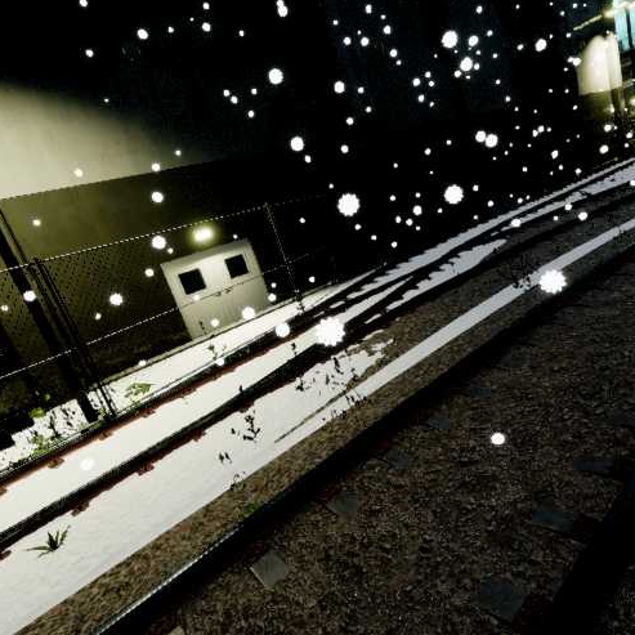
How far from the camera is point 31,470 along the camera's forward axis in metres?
6.23

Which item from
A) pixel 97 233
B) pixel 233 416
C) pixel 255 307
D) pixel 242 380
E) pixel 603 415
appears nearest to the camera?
pixel 603 415

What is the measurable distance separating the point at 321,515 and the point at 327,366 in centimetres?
332

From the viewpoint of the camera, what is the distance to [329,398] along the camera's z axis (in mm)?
5597

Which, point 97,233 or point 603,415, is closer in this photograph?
point 603,415

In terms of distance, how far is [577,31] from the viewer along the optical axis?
89.4ft

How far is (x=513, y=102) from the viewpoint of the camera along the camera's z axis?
22922mm

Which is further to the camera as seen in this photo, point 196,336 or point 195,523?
point 196,336

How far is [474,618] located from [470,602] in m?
0.10

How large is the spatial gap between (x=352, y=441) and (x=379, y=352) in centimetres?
294

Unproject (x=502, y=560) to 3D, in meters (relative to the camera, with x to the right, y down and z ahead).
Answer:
(1.11, 1.46, 2.36)

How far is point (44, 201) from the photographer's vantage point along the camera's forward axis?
11035 mm

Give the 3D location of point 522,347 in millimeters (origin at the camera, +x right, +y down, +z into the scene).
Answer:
(2559, 375, 4952)

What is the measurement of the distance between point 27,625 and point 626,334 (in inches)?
249

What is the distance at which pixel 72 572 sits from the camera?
12.5ft

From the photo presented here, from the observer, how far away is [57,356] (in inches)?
295

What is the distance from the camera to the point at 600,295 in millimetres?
5706

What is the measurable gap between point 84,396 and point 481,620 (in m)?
8.00

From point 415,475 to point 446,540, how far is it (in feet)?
2.41

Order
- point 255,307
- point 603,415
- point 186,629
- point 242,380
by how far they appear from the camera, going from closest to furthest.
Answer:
point 186,629, point 603,415, point 242,380, point 255,307

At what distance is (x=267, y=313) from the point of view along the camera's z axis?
13.9 m

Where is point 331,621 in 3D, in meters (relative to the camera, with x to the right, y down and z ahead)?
(0.09, 1.80, 2.39)

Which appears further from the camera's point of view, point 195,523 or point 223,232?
point 223,232
